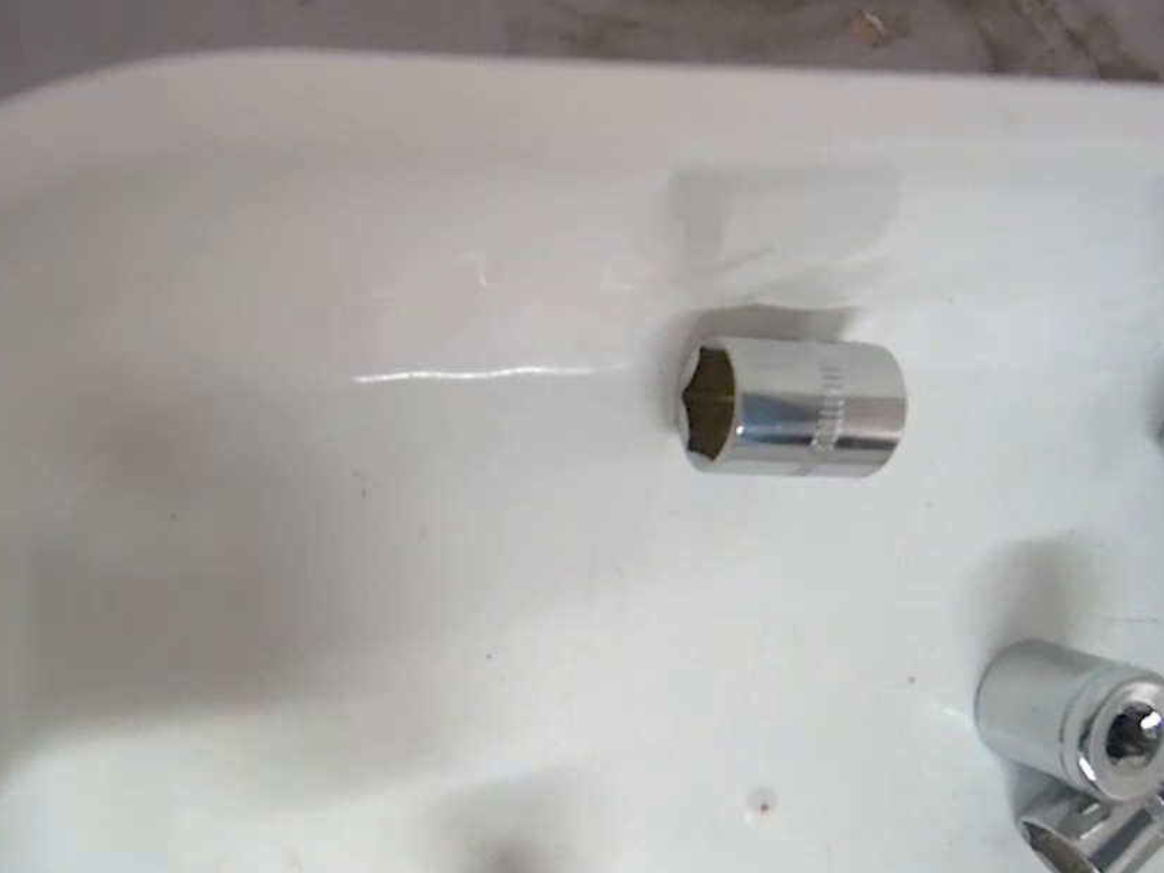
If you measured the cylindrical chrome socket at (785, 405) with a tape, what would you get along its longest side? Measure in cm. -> 3.0
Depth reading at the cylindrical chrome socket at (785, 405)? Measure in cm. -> 12.3
